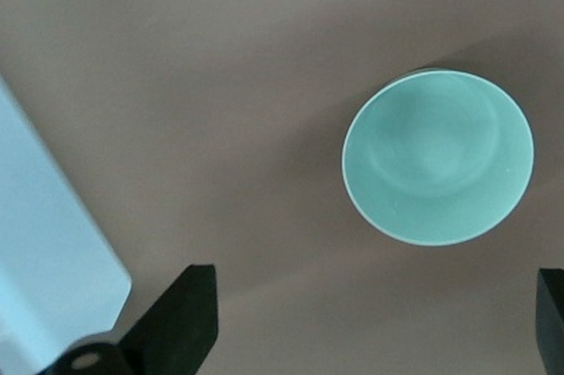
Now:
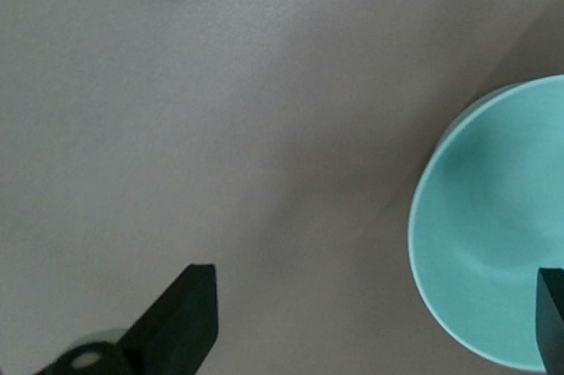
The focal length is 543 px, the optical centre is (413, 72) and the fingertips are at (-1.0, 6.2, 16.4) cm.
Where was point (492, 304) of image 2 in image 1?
[376, 190]
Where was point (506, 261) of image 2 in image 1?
[393, 170]
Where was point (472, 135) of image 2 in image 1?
[412, 86]
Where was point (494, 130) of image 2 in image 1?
[427, 90]
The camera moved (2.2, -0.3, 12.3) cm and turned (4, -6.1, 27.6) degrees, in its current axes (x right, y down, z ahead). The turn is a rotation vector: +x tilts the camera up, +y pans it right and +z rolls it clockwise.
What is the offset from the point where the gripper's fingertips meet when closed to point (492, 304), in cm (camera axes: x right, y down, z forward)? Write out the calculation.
Same point in image 1: (376, 190)
Lens distortion: small
Corrected for the turn = (376, 190) rotated by (-4, 6.1, -27.6) degrees = (501, 220)
Disparity in y = 220 − 304 = -84 px
Pixels from centre = 220 − 72 = 148 px
Depth = (focal length × move down − pixels from centre × move ahead) / disparity = (543 × (-0.3) − 148 × 12.3) / (-84) = (-162.9 − 1820.4) / (-84) = -1983.3 / (-84) = 23.6 cm
Right of the camera = (x − centre x) × depth / focal length = (492 − 413) × 23.6 / 543 = 3.4 cm
Down from the camera = (y − centre y) × depth / focal length = (304 − 72) × 23.6 / 543 = 10.1 cm
From the fingertips = (right, down, depth) − fingertips = (3.4, 10.1, 23.6) − (-1.0, 6.2, 16.4) = (4.4, 3.9, 7.2) cm
Between the fingers? no
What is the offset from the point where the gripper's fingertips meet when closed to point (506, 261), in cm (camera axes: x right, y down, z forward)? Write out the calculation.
Same point in image 1: (393, 170)
Lens distortion: small
Corrected for the turn = (393, 170) rotated by (-4, 6.1, -27.6) degrees = (507, 193)
Disparity in y = 193 − 261 = -68 px
Pixels from centre = 193 − 72 = 121 px
Depth = (focal length × move down − pixels from centre × move ahead) / disparity = (543 × (-0.3) − 121 × 12.3) / (-68) = (-162.9 − 1488.3) / (-68) = -1651.2 / (-68) = 24.3 cm
Right of the camera = (x − centre x) × depth / focal length = (506 − 413) × 24.3 / 543 = 4.2 cm
Down from the camera = (y − centre y) × depth / focal length = (261 − 72) × 24.3 / 543 = 8.5 cm
From the fingertips = (right, down, depth) − fingertips = (4.2, 8.5, 24.3) − (-1.0, 6.2, 16.4) = (5.2, 2.3, 7.9) cm
Between the fingers? no
